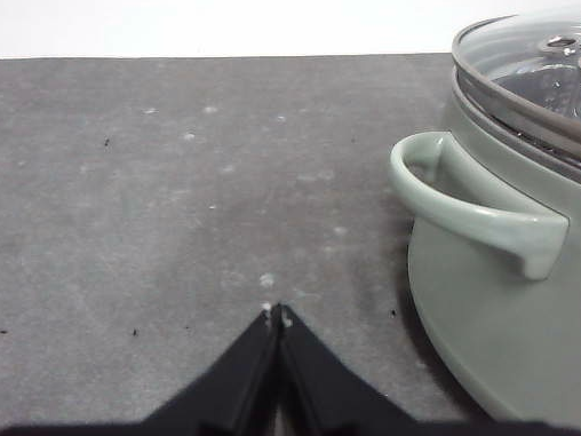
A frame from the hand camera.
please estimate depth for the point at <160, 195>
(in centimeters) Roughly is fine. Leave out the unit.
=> 41
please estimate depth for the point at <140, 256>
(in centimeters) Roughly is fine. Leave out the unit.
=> 35
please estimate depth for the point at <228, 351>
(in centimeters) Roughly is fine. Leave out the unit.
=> 10
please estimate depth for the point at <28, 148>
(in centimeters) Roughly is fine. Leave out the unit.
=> 48
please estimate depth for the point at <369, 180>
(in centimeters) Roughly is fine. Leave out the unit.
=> 44
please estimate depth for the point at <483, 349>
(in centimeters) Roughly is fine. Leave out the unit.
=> 22
